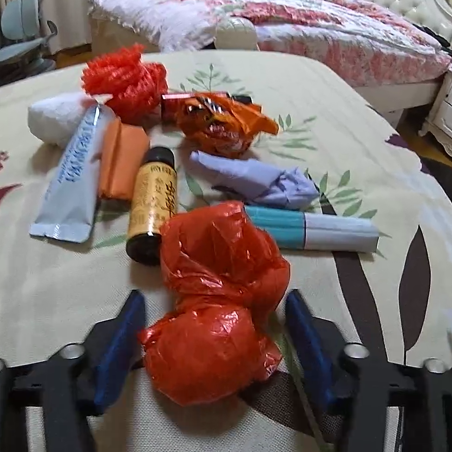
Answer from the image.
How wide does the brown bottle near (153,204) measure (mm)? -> Maybe 23mm.
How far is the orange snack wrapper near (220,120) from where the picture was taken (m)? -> About 0.158m.
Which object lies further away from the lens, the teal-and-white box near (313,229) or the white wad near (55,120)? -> I think the white wad.
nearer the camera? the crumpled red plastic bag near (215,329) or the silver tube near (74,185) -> That's the crumpled red plastic bag.
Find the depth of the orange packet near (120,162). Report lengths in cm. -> Estimated at 15.7cm.
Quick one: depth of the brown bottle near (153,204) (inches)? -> It's roughly 5.2in from the lens.
